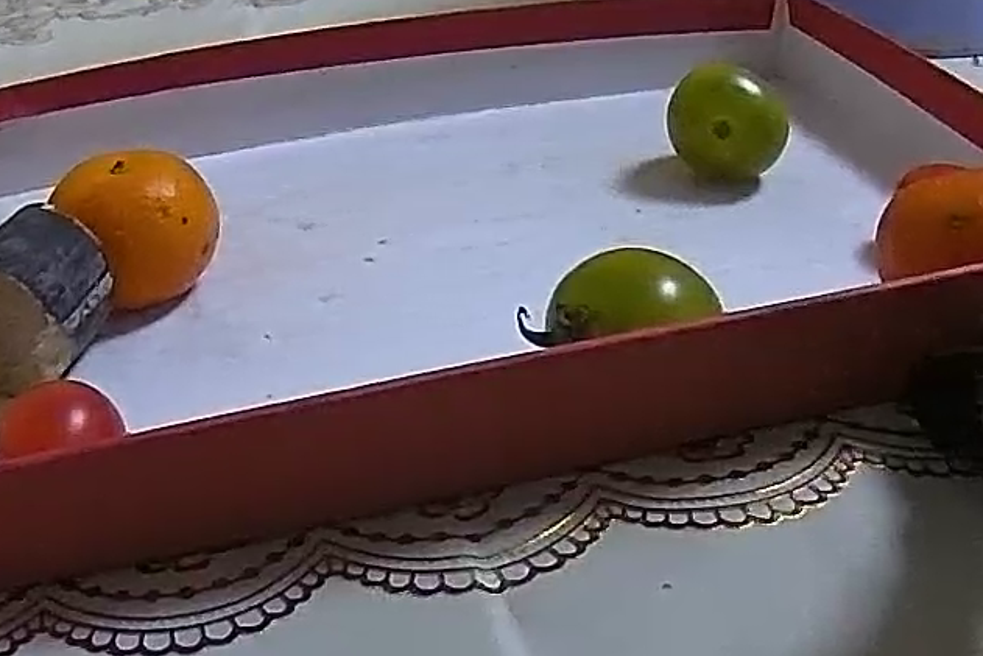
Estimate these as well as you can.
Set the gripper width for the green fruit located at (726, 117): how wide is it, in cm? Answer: 3.4
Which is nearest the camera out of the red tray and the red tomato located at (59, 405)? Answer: red tomato
